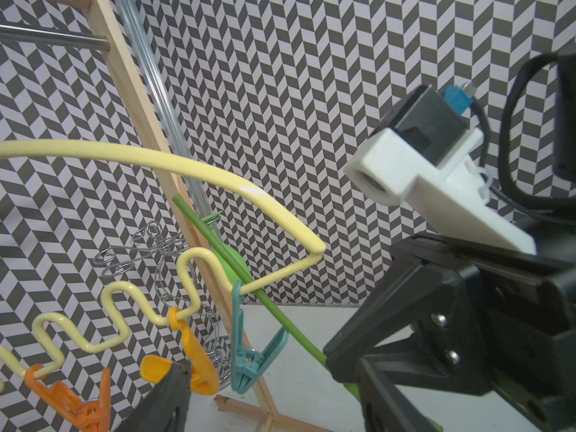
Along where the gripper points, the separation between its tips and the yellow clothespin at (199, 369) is 4 cm.
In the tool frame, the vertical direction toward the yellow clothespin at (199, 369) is down.
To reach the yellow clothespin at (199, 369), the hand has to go left.
